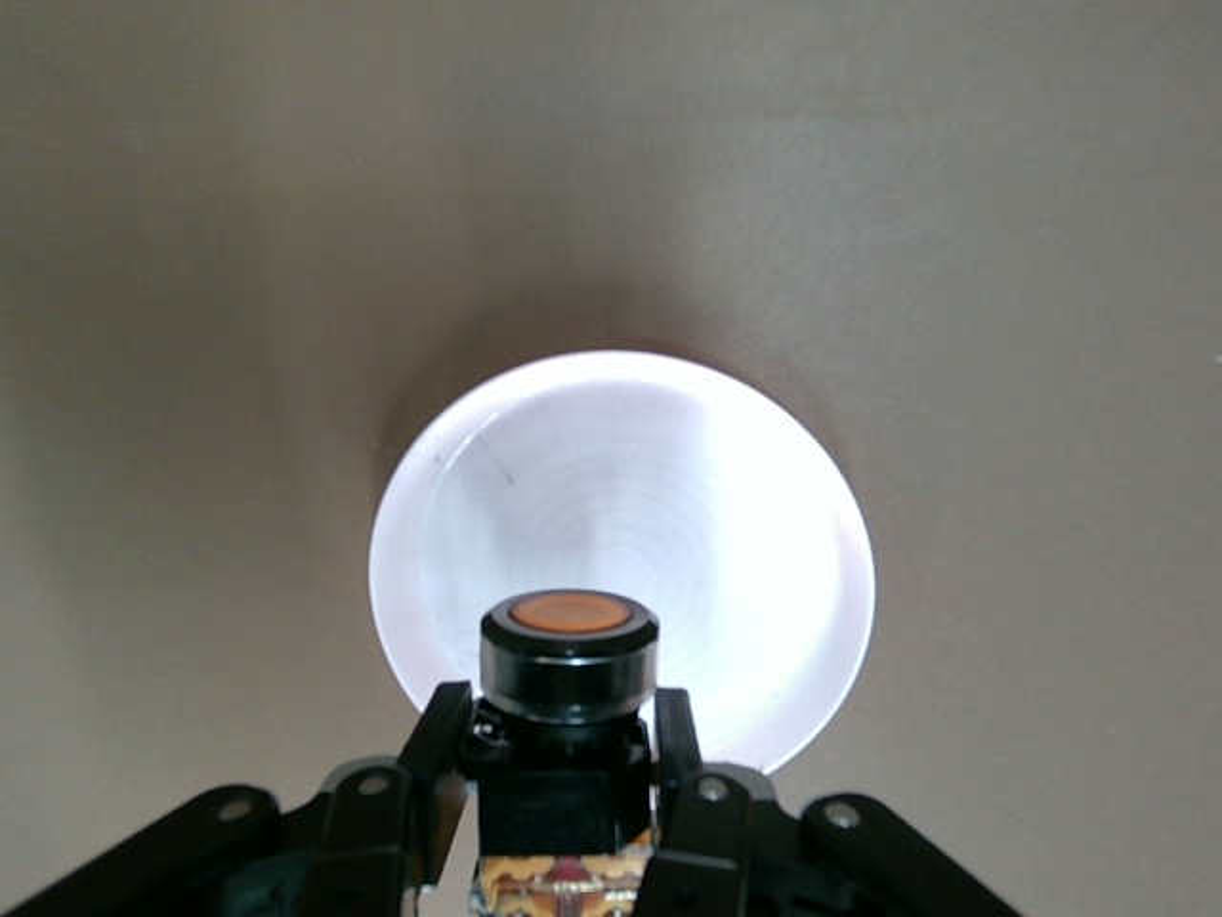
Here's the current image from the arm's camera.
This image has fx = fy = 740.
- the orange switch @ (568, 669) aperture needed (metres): 0.04
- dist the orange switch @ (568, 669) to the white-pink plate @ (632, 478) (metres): 0.13
